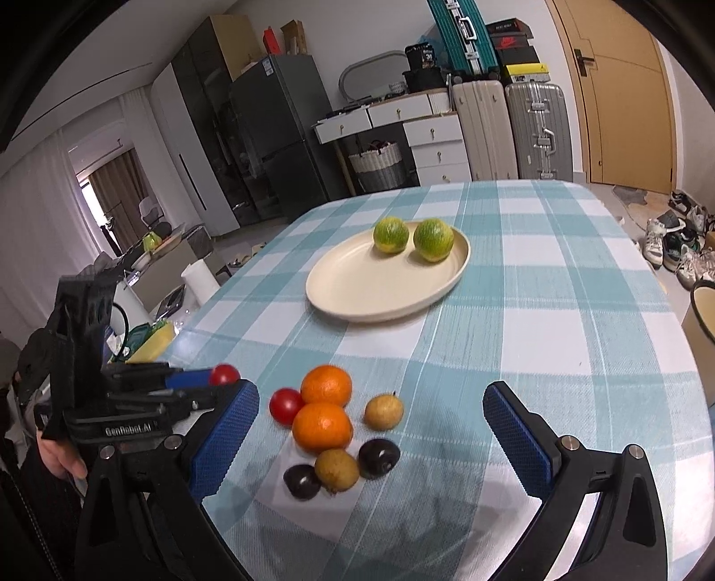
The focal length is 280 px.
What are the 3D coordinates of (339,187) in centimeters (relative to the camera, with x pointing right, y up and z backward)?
(-26.4, 102.7, -216.4)

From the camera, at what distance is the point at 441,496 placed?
145 millimetres

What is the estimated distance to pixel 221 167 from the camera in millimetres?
2456

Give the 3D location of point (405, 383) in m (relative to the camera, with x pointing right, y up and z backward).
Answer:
(0.029, -0.064, -0.227)

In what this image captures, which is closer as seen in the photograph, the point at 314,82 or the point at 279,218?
the point at 314,82

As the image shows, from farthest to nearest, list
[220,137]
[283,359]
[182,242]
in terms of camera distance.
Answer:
[220,137] > [182,242] > [283,359]

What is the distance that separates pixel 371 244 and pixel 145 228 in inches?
189.99

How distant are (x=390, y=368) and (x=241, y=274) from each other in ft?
1.475

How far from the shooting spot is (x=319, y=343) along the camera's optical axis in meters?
0.300

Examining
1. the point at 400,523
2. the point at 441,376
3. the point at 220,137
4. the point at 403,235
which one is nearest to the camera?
the point at 400,523

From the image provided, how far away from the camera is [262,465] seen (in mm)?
197

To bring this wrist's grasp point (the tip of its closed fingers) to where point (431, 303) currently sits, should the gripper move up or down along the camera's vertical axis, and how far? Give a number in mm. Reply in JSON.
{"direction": "up", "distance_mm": 43}

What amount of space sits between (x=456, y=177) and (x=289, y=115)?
137.4 cm

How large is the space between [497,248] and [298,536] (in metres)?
0.389

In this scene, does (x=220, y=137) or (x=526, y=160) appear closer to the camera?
(x=526, y=160)

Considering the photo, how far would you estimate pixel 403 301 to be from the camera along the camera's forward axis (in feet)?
1.019

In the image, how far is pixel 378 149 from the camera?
5.705ft

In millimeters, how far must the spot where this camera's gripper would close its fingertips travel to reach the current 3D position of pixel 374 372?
119

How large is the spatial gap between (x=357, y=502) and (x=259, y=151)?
266.2 cm

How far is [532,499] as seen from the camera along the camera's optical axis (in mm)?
119

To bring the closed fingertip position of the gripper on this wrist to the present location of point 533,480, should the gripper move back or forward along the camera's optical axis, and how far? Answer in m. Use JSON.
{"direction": "back", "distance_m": 0.066}

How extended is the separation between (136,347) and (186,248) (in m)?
0.810

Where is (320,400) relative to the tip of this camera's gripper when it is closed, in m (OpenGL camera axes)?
(-0.040, -0.034, -0.073)

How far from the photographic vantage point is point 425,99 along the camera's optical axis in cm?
136.4

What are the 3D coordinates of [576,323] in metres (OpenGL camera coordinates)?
(0.197, -0.014, -0.209)

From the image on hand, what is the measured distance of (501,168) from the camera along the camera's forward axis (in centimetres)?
146.8
